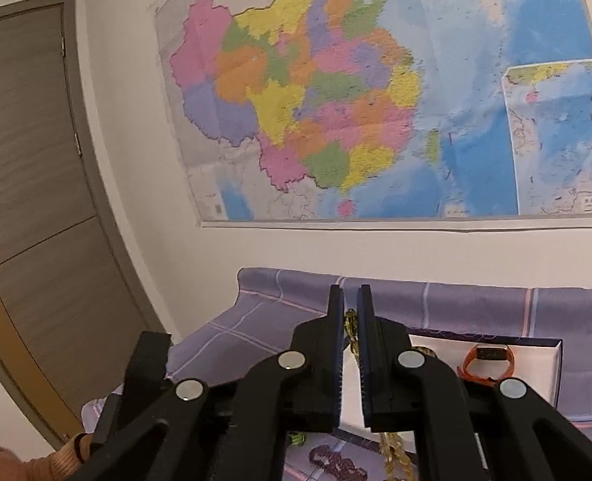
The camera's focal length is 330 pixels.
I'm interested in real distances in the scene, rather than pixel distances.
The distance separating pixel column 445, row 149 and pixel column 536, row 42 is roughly 19 centimeters.
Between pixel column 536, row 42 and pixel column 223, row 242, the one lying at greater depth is pixel column 223, row 242.
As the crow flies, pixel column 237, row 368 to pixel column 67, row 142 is 136 centimeters.
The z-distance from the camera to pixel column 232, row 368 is 52 centimeters.
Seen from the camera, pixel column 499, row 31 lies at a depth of 28 centimeters.
